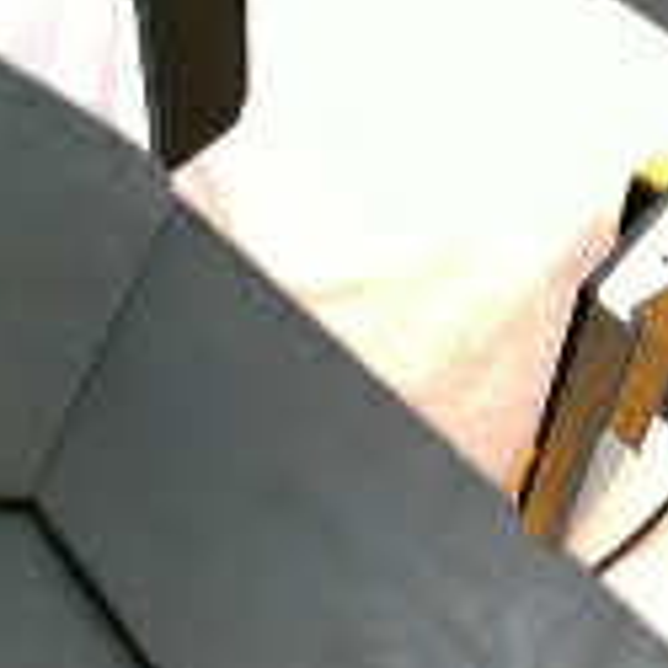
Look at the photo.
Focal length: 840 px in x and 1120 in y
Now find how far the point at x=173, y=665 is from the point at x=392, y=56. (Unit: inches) 15.9in
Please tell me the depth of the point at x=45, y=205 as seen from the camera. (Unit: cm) 52.4cm
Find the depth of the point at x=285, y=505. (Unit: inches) 18.9in
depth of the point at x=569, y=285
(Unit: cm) 57.3cm
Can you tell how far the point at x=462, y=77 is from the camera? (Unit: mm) 636mm
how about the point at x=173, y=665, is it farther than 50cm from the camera nope
